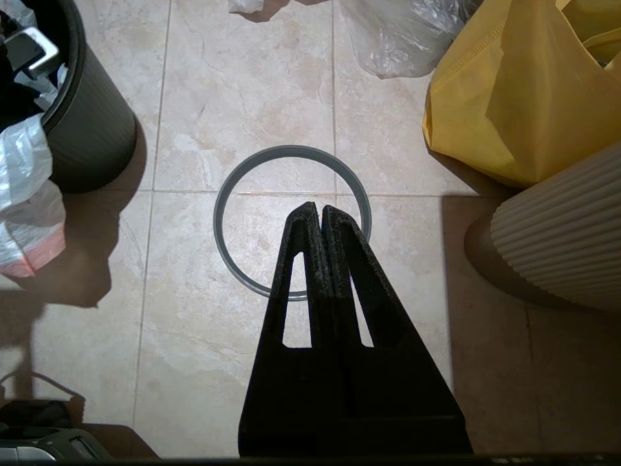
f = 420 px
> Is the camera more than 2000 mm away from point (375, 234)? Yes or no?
no
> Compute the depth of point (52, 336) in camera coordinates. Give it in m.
Along the camera's viewing axis, point (52, 336) is 0.608 m out.
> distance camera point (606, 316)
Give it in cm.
Relative to the camera, point (606, 316) sits at a depth of 68.8 cm.
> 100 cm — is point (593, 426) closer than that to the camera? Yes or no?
yes
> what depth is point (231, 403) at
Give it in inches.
Looking through the camera, point (231, 403) is about 23.9 in away.
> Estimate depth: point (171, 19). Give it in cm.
Point (171, 19) is at a depth of 73.3 cm.
